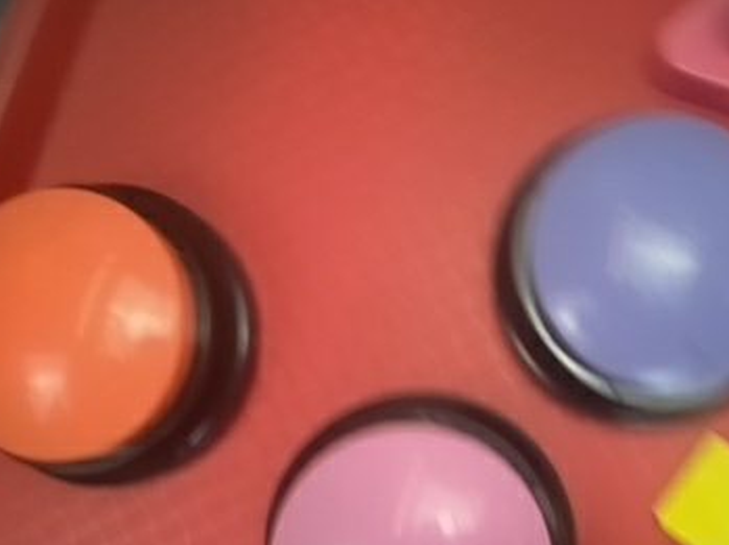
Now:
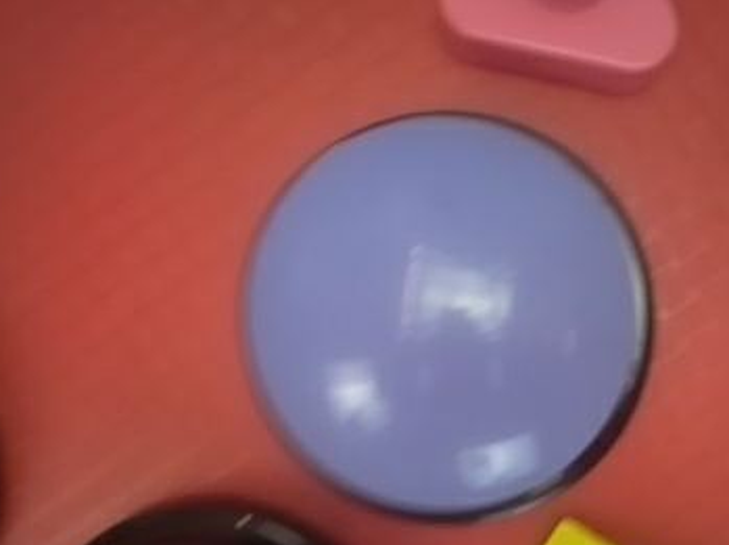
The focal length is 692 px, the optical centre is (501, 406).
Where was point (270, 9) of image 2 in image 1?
[515, 31]
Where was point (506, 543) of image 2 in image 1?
[662, 461]
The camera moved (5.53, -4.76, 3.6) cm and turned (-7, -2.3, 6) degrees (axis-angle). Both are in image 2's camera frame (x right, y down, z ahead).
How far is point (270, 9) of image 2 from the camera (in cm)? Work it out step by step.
Same point in image 1: (515, 31)
Lens distortion: too large to triangulate
Depth ≈ 16.3 cm
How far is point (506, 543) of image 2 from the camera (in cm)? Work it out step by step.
Same point in image 1: (662, 461)
Lens distortion: small
Corrected for the turn = (662, 461) rotated by (7, 2.3, -6) degrees = (692, 358)
Disparity in x = 692 − 506 = 186 px
Pixels from centre = 692 − 501 = 191 px
Depth = (focal length × move right − pixels from centre × move ahead) / disparity = (692 × 5.53 − 191 × 3.6) / 186 = (3826.76 − 687.6) / 186 = 3139.16 / 186 = 16.9 cm
